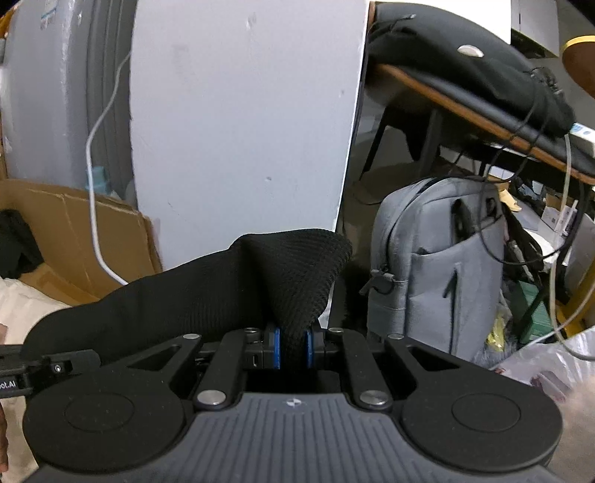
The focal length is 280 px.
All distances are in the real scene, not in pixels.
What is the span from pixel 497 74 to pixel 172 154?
392 millimetres

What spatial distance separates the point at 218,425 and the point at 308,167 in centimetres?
19.8

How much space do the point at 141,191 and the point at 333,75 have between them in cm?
23.1

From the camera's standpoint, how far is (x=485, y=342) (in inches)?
16.46

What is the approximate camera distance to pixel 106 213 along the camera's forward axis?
0.966 feet

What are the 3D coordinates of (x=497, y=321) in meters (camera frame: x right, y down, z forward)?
(0.426, 0.146, 0.457)

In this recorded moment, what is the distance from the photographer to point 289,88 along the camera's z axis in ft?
0.60

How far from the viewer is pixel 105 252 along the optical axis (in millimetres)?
331

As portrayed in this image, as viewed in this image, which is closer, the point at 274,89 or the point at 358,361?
the point at 358,361

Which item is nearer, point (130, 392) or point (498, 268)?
point (130, 392)

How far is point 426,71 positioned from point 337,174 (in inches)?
8.06

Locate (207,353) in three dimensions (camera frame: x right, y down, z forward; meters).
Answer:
(-0.028, 0.032, 0.081)

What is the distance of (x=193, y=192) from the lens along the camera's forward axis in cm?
25.7

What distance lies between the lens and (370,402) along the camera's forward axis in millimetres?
54

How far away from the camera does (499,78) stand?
0.722 feet

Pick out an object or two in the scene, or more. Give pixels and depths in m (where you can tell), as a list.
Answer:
- chair [465,93]: 0.240 m
- grey backpack [439,271]: 0.269 m
- black garment [238,294]
- white pillar [245,123]: 0.206 m

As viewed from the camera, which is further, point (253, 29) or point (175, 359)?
point (253, 29)

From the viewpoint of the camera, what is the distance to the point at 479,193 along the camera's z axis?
1.043 feet
